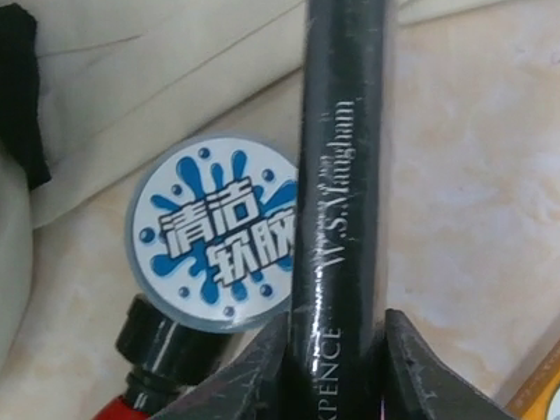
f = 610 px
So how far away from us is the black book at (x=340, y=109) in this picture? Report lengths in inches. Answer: 4.7
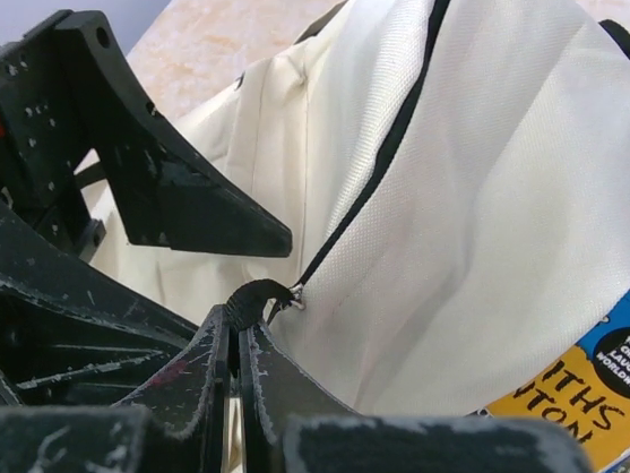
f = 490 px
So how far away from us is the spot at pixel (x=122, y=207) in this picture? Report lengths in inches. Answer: 8.0
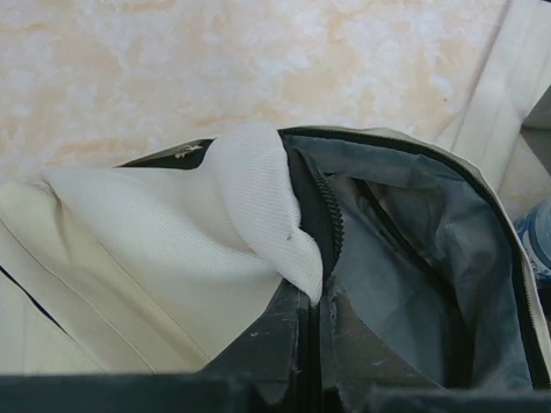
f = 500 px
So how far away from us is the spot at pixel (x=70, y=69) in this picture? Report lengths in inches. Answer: 17.9
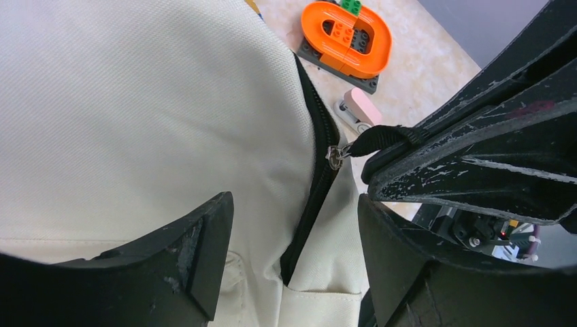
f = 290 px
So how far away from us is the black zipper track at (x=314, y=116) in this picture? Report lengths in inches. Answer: 5.0
